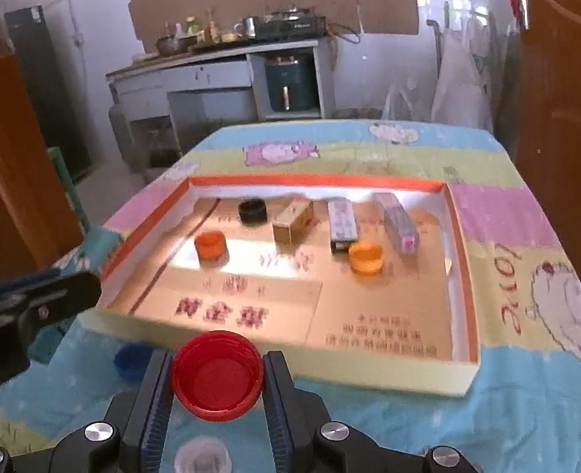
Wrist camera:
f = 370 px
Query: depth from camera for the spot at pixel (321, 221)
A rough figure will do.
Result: About 37cm.
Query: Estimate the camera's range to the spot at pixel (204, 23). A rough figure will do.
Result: About 199cm.
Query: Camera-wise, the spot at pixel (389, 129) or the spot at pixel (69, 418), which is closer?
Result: The spot at pixel (69, 418).
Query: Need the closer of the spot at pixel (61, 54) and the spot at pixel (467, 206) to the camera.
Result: The spot at pixel (467, 206).
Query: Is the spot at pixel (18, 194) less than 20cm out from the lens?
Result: Nope.
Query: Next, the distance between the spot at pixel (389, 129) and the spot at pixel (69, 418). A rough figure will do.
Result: About 61cm.
